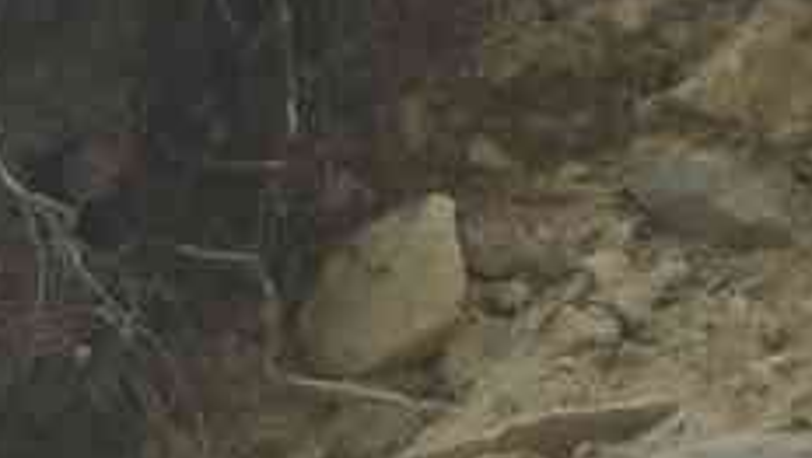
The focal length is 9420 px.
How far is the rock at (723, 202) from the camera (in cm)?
1410.0
